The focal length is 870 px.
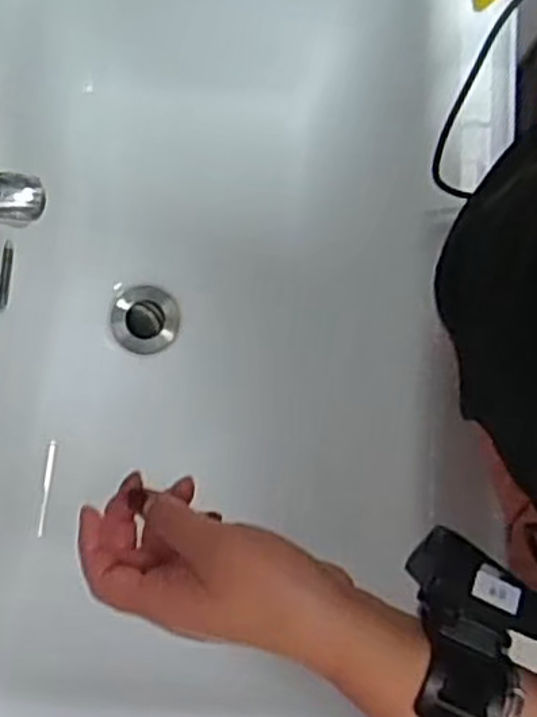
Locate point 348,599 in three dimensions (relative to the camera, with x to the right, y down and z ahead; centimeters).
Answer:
(3.6, 11.0, 40.5)

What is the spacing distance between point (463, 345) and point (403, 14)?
0.297 meters

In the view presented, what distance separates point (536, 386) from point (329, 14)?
14.06 inches

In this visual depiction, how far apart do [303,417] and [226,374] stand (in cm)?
7.6

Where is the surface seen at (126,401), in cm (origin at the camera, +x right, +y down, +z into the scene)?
(-12.1, 3.6, 73.6)

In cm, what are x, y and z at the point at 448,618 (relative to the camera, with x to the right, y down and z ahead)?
(8.3, 12.0, 41.7)

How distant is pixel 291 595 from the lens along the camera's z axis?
0.396 metres

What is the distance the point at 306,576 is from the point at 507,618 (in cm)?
10.0

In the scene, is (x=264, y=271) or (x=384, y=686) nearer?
(x=384, y=686)

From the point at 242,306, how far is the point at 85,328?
0.139 meters

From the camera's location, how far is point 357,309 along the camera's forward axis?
76.2 cm

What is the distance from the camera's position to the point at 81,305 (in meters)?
0.739

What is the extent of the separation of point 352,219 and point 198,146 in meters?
0.151

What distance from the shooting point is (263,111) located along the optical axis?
75.7cm

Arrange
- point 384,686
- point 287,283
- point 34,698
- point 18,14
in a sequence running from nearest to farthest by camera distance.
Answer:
point 384,686, point 34,698, point 18,14, point 287,283

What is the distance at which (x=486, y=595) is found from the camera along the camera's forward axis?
0.421 meters

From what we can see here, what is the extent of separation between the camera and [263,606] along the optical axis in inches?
15.64

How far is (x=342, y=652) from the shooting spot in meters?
0.400

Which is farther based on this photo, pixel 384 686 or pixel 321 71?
pixel 321 71

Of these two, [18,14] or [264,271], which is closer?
[18,14]

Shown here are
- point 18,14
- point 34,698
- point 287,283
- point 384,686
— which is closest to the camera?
point 384,686

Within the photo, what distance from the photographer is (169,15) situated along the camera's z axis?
72.5 centimetres

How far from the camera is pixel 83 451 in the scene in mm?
710
